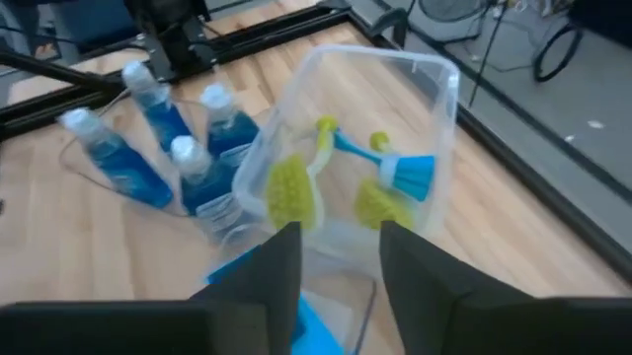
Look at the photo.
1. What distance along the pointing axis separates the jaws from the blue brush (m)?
0.162
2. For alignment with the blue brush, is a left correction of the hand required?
nope
